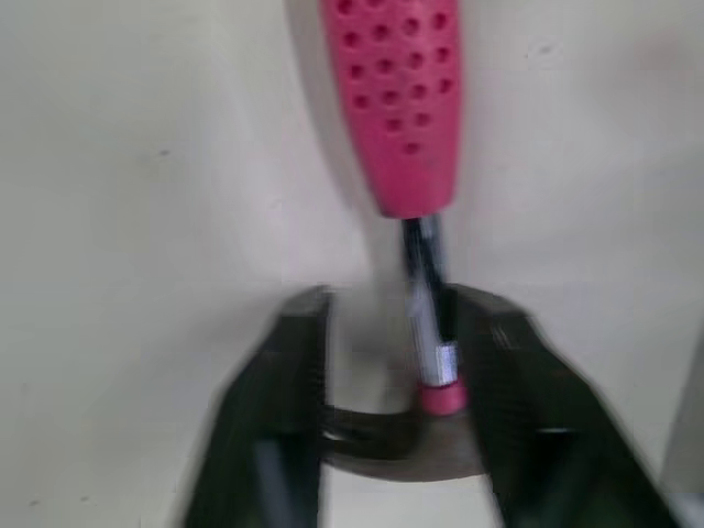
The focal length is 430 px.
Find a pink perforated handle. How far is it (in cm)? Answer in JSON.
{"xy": [394, 48], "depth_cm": 6.9}
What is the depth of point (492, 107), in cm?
8.7
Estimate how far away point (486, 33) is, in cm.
8.2
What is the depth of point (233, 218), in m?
0.092
